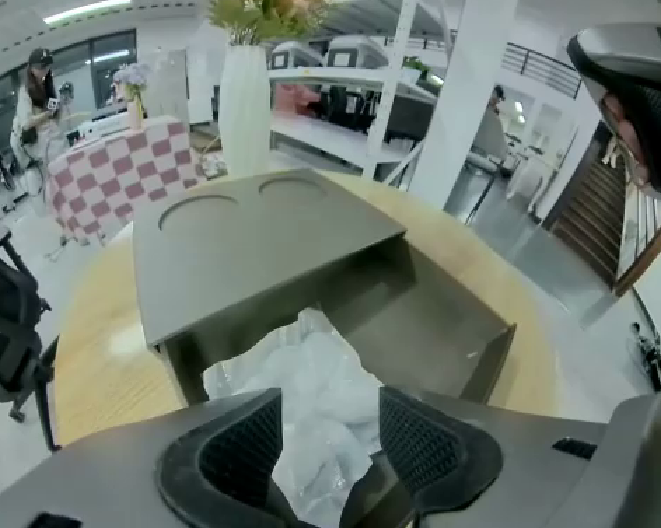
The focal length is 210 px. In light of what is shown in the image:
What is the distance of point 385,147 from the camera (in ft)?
4.678

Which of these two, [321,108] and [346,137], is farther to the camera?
[321,108]

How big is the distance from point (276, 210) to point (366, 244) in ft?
0.312

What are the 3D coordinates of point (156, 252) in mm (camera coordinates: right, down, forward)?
(-141, -12, 143)

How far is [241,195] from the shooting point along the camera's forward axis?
221mm

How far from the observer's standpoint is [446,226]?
372mm

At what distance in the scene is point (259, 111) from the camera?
9.82 inches

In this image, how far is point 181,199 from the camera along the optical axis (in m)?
0.200

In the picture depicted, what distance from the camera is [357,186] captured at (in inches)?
16.82

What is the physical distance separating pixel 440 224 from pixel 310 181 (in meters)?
0.254

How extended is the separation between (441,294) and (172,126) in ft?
3.692

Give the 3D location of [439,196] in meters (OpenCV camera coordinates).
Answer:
(0.739, -0.471, 1.347)

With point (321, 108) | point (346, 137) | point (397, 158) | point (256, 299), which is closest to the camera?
point (256, 299)

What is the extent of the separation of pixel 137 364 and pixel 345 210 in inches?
9.80

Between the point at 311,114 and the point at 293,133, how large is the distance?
231.1cm

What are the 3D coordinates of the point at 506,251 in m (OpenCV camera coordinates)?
(1.364, -0.126, 1.383)

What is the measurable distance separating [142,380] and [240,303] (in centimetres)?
11.8

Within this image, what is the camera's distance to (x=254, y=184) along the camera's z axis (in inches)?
9.55

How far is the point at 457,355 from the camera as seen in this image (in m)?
0.172

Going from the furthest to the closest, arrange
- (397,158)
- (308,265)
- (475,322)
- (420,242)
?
(397,158)
(420,242)
(475,322)
(308,265)

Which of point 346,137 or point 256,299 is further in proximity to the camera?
point 346,137

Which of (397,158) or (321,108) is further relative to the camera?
(321,108)

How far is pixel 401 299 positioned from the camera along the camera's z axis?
21.0 cm
